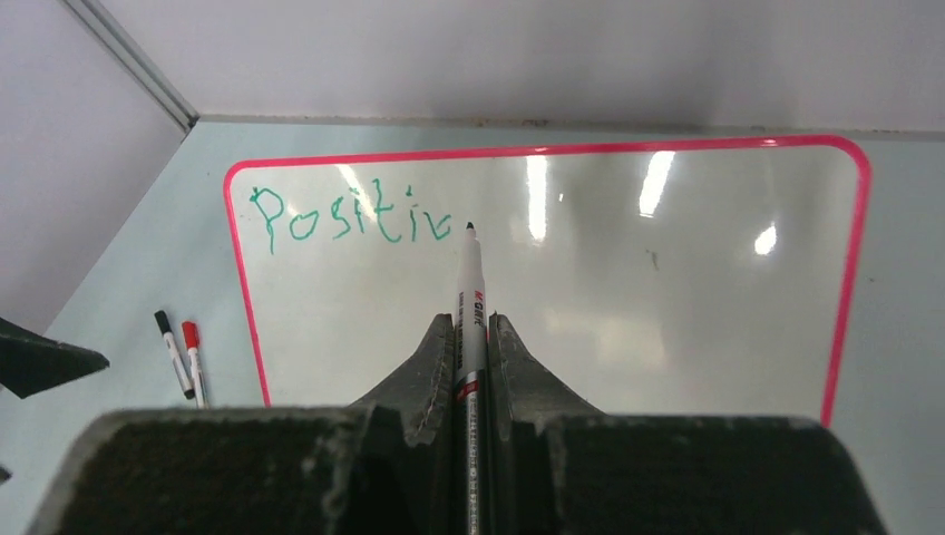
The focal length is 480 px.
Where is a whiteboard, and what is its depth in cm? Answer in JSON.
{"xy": [671, 250], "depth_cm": 29.5}
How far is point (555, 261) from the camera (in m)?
0.315
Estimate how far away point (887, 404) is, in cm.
39.3
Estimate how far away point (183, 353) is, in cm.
56.6
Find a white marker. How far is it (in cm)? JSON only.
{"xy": [470, 300], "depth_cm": 13.7}
